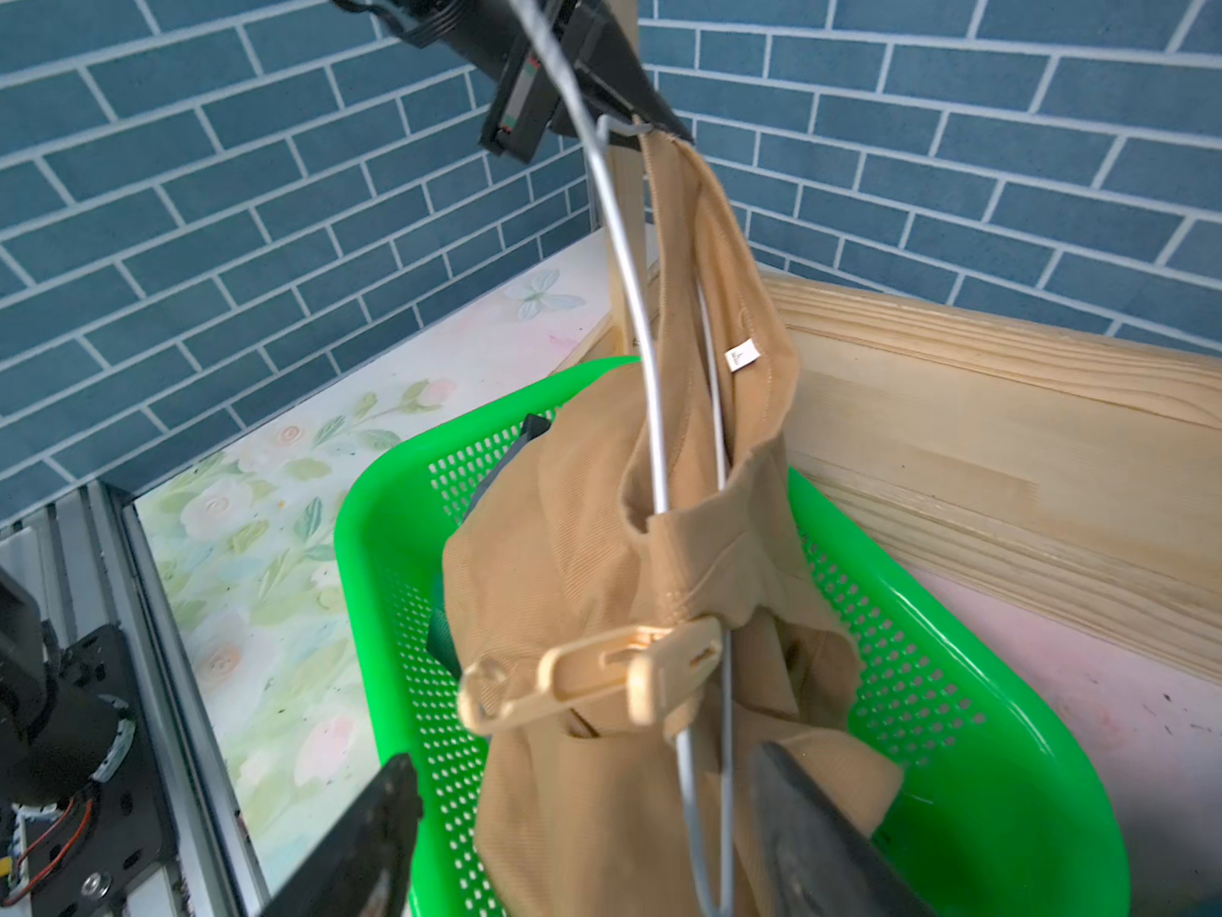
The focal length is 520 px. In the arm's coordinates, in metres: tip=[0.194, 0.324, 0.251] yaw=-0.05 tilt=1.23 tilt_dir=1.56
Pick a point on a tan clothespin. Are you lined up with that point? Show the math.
Tan clothespin: pixel (596, 675)
Where the gripper would land if lowered straight down: (615, 877)
Offset right in the image ≈ 0.002 m
Offset up in the image ≈ 0.024 m
Image right, in the arm's axes = (cos(yaw), sin(yaw)) = (cos(-0.05), sin(-0.05)) = (0.999, -0.050)
Image up, in the arm's axes = (-sin(yaw), cos(yaw)) = (0.050, 0.999)
Move = offset right × image right + offset up × image up = 0.002 × (0.999, -0.050) + 0.024 × (0.050, 0.999) = (0.003, 0.024) m
Goal = tip + move = (0.194, 0.324) + (0.003, 0.024) = (0.197, 0.348) m
Length of the move = √(0.003² + 0.024²) = 0.024 m
Lined up (within 0.02 m)? 0.024 ≥ 0.02, so no
